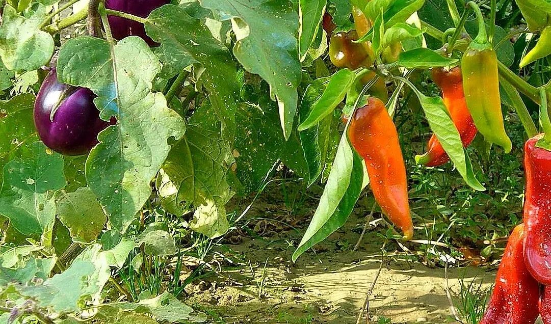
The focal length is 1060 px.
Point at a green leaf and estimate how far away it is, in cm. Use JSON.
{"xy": [133, 126], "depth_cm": 92.1}
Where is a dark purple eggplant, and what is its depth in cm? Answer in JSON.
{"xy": [67, 116], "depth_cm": 94.2}
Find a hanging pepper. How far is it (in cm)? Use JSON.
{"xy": [382, 161], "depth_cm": 95.3}
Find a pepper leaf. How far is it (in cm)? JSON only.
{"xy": [335, 197], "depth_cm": 88.6}
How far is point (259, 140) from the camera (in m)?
1.201
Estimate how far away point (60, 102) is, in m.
0.945
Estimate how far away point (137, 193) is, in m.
0.903
